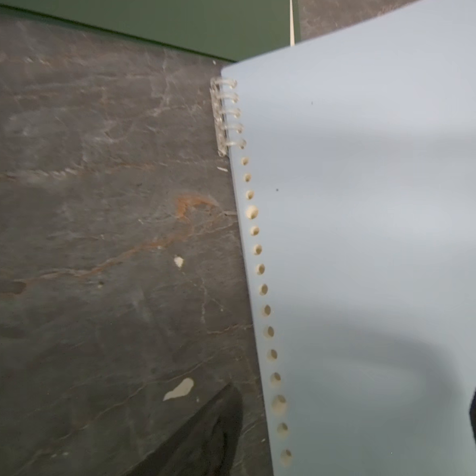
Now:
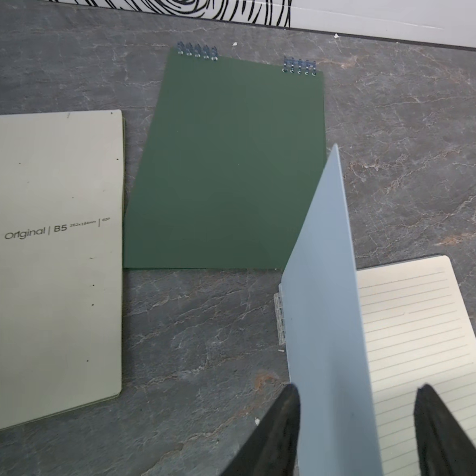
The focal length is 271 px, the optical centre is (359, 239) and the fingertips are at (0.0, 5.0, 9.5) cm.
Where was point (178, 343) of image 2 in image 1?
[21, 128]
